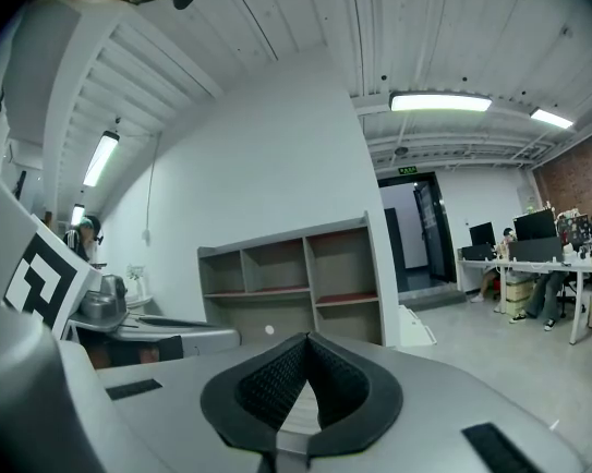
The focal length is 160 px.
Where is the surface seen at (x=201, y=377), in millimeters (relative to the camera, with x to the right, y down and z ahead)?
(-41, 57, 51)

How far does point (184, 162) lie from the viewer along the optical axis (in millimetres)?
1173

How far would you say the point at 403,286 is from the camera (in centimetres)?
286.4

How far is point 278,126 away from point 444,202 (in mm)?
3330

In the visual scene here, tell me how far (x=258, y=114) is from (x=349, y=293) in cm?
119.1

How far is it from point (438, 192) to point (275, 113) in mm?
3314

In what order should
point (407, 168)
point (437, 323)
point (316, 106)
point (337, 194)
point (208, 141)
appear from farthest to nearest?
point (407, 168)
point (437, 323)
point (208, 141)
point (316, 106)
point (337, 194)

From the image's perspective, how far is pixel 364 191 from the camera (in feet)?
2.290

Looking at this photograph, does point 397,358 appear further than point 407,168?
No

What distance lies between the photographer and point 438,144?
182.9 cm

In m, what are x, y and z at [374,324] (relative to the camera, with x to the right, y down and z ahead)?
(0.336, 0.380, 0.607)

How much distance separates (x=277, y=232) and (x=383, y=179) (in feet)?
10.074

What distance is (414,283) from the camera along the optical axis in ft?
9.561

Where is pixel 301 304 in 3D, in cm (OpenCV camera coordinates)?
(2.2, 32.1, 73.6)

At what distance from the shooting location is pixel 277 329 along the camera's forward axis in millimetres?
767

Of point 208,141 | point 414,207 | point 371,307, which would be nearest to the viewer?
point 371,307

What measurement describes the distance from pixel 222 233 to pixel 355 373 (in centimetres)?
99.4

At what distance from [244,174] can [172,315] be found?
119.0cm

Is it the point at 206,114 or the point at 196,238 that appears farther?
the point at 206,114

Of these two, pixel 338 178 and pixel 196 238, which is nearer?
pixel 338 178

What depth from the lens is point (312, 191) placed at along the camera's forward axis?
0.779 meters

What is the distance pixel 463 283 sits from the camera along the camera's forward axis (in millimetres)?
2082

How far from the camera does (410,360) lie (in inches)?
2.19
